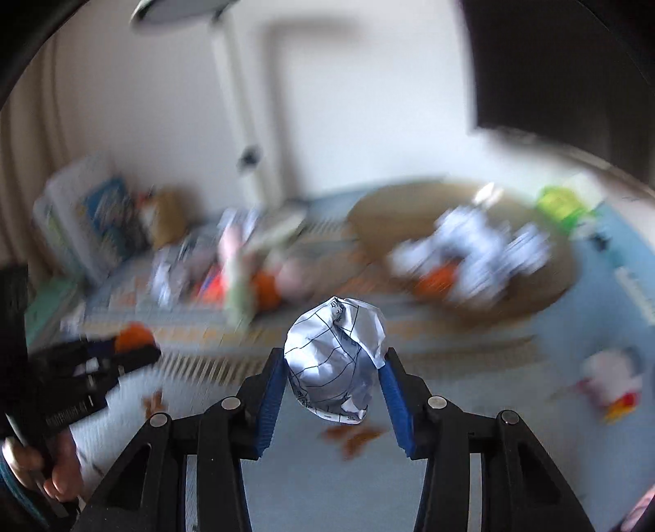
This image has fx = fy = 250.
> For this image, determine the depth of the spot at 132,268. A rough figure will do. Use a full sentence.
The spot at 132,268 is at a depth of 43cm.
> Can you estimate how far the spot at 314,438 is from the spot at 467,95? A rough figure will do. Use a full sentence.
Measured point to point, the spot at 467,95 and the spot at 314,438 are 54cm apart.
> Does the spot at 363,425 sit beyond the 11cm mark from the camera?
Yes.
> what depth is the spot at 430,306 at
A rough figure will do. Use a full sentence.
Judging by eye, the spot at 430,306 is 24cm from the camera.
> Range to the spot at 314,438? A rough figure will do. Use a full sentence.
In this image, the depth of the spot at 314,438 is roughly 16cm.
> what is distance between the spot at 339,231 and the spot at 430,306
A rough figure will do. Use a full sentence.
The estimated distance from the spot at 430,306 to the spot at 339,231 is 20cm.
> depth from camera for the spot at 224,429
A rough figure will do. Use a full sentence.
The camera sees the spot at 224,429 at a depth of 6cm.
